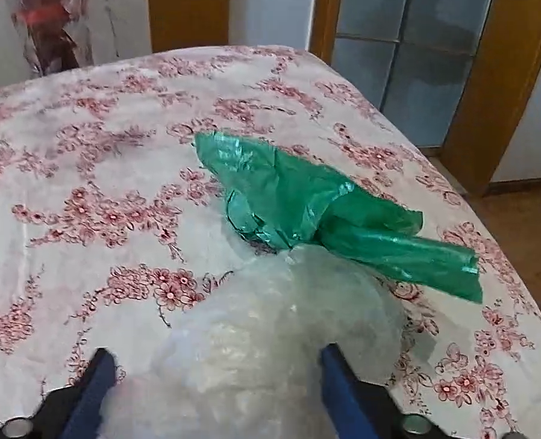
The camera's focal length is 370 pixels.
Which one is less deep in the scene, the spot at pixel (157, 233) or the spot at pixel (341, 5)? The spot at pixel (157, 233).
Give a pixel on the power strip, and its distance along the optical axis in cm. This photo doesn't show any power strip.
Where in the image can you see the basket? This photo doesn't show any basket.
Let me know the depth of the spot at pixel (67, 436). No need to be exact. 6 cm.
